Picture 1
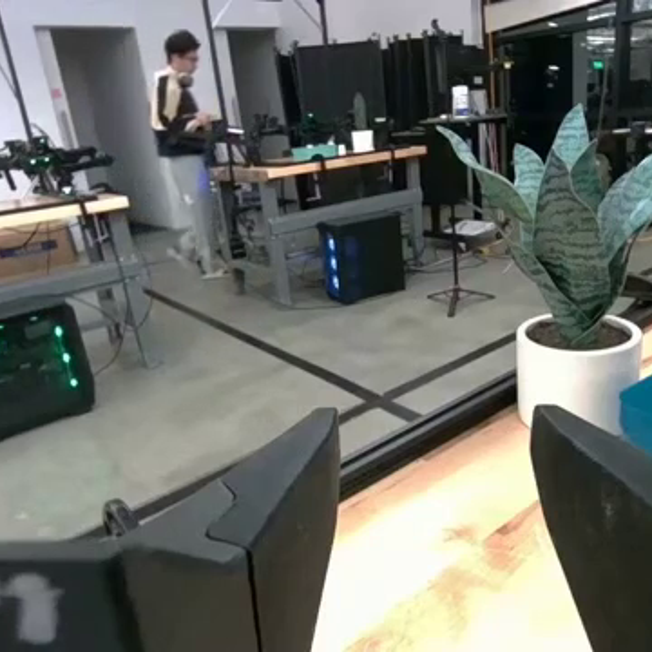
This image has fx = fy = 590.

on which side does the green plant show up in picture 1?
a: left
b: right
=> b
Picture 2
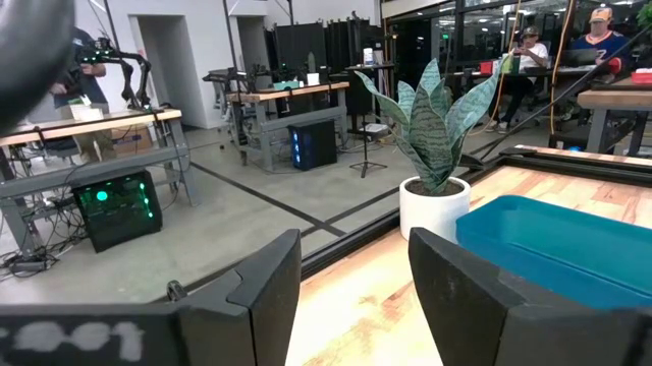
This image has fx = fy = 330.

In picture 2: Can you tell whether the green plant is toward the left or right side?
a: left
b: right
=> b
